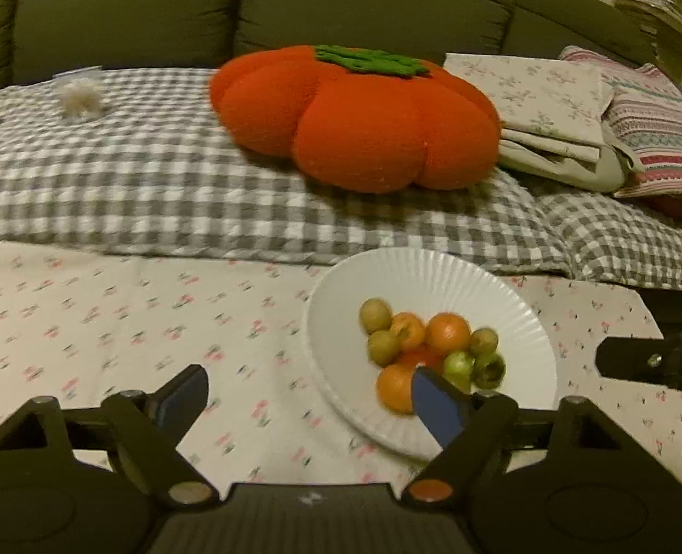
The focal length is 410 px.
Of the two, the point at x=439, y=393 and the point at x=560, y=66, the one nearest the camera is the point at x=439, y=393.
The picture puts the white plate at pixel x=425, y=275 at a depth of 385 millimetres.
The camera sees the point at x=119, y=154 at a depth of 393 millimetres.
